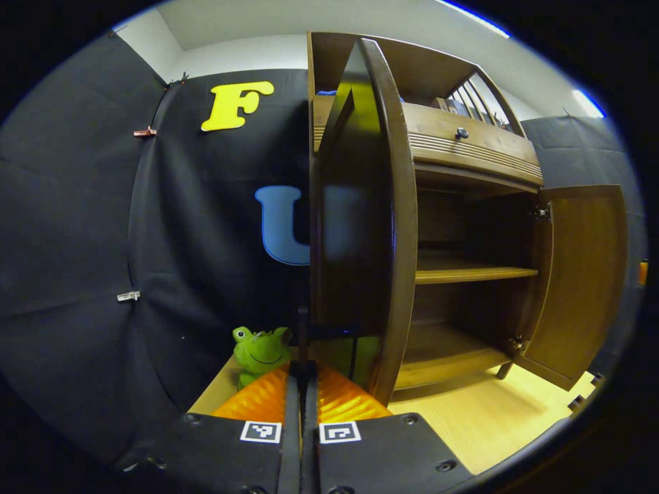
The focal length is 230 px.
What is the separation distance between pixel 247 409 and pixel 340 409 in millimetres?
41

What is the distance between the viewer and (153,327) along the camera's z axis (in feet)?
2.086

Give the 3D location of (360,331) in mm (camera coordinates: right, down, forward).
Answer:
(21, 62, 139)

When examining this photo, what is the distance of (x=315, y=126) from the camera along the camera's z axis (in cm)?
35.1

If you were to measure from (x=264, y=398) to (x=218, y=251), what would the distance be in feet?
2.475

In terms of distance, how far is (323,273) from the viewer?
33.0cm

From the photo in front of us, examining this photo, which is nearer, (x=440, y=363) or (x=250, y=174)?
(x=440, y=363)

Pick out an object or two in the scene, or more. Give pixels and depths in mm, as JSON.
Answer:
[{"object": "green frog toy", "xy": [262, 350], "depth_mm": 449}]

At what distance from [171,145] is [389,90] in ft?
3.065

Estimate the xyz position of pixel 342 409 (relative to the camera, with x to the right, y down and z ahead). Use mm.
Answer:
(8, 80, 77)

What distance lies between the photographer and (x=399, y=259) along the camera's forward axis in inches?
4.17

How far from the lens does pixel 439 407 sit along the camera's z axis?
35.6cm

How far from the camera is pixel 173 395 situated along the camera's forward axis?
627mm

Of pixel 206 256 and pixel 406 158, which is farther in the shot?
pixel 206 256

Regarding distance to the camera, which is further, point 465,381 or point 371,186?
point 465,381

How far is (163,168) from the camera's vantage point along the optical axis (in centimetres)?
66.3

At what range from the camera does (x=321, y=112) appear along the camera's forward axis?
1.143 feet

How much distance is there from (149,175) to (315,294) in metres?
0.818
